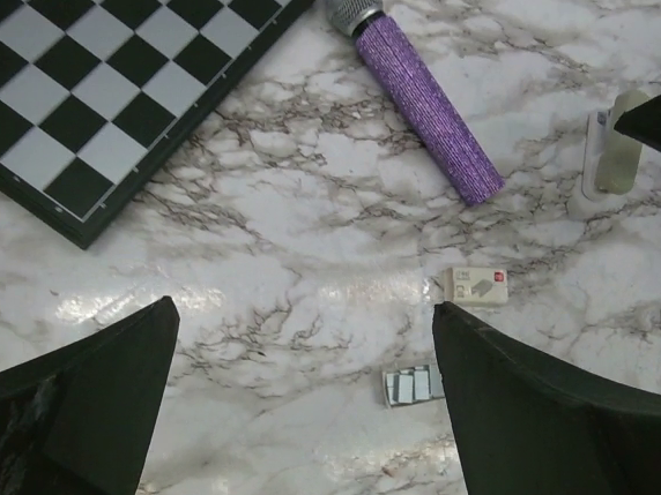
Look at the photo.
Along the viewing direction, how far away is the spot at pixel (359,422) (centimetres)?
35.9 centimetres or so.
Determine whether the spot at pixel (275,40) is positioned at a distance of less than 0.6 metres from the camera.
Yep.
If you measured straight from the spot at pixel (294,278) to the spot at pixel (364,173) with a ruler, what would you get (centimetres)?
Around 11.5 centimetres, point to point.
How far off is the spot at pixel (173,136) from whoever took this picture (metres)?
The camera is 0.349 metres from the spot at pixel (173,136).
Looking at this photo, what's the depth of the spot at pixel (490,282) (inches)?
About 15.6 inches.
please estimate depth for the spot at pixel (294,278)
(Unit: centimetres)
It's roughly 37.1 centimetres from the lens.
